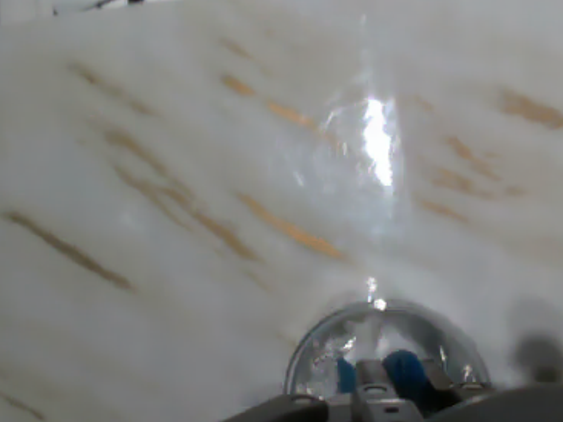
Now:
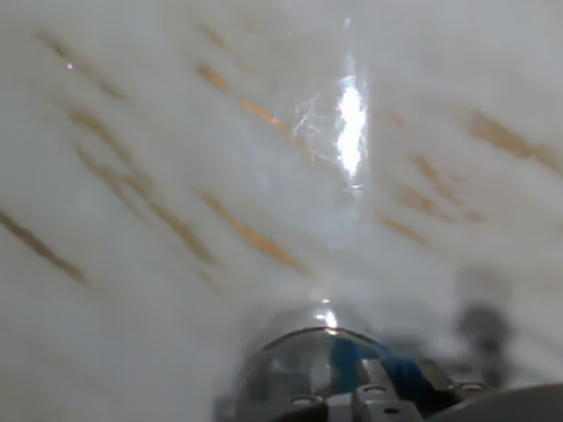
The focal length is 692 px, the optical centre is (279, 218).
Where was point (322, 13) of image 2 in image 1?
[338, 8]
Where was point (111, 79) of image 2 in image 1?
[140, 97]
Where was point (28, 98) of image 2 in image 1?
[64, 125]
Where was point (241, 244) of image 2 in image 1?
[281, 244]
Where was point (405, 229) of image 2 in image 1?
[443, 212]
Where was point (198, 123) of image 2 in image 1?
[228, 130]
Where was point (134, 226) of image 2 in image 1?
[176, 237]
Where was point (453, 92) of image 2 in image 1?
[477, 71]
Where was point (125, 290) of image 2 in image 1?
[173, 300]
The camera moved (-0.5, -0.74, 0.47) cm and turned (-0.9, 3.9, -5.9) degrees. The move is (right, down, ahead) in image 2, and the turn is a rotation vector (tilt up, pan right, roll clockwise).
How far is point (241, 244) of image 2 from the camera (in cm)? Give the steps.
In image 1: (281, 244)
Lens distortion: small
Corrected for the turn = (281, 244) rotated by (0.9, -3.9, 5.9) degrees = (232, 231)
Parallax in y = 231 - 244 = -13 px
Pixels from centre = 231 - 218 = 13 px
Depth = (focal length × move down - pixels from centre × move ahead) / parallax = (692 × (-0.74) - 13 × 0.47) / (-13) = (-512.08 - 6.11) / (-13) = -518.19 / (-13) = 39.9 cm
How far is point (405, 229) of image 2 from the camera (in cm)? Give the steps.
In image 1: (443, 212)
Lens distortion: small
Corrected for the turn = (443, 212) rotated by (0.9, -3.9, 5.9) degrees = (394, 216)
Parallax in y = 216 - 229 = -13 px
Pixels from centre = 216 - 218 = -2 px
Depth = (focal length × move down - pixels from centre × move ahead) / parallax = (692 × (-0.74) - (-2) × 0.47) / (-13) = (-512.08 - (-0.94)) / (-13) = -511.14 / (-13) = 39.3 cm
